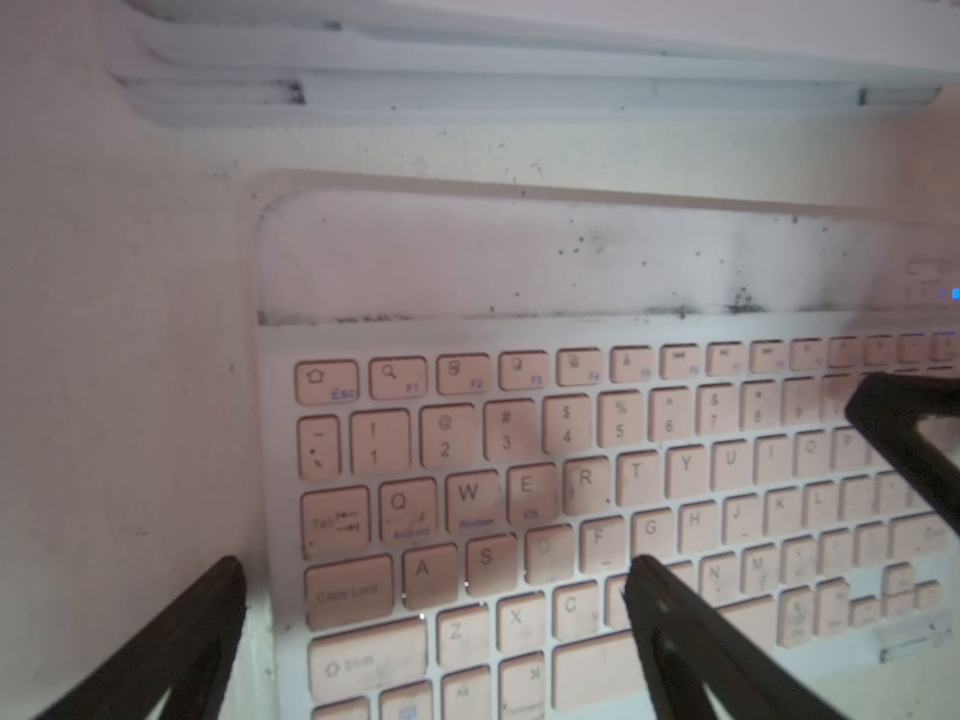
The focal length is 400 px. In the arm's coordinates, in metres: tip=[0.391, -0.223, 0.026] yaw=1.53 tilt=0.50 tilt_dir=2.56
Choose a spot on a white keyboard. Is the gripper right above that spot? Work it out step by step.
White keyboard: pixel (487, 458)
Spot straight below the gripper: (422, 552)
Error right in the image ≈ 0.019 m
Error up in the image ≈ 0.023 m
Image right, in the arm's axes = (cos(yaw), sin(yaw)) = (cos(1.53), sin(1.53)) = (0.041, 0.999)
Image up, in the arm's axes = (-sin(yaw), cos(yaw)) = (-0.999, 0.041)
Move = error right × image right + error up × image up = 0.019 × (0.041, 0.999) + 0.023 × (-0.999, 0.041) = (-0.022, 0.020) m
Goal = tip + move = (0.391, -0.223) + (-0.022, 0.020) = (0.369, -0.203) m
Distance to move = √((-0.022)² + 0.020²) = 0.030 m
Lined up (within 0.02 m)? 0.030 ≥ 0.02, so no
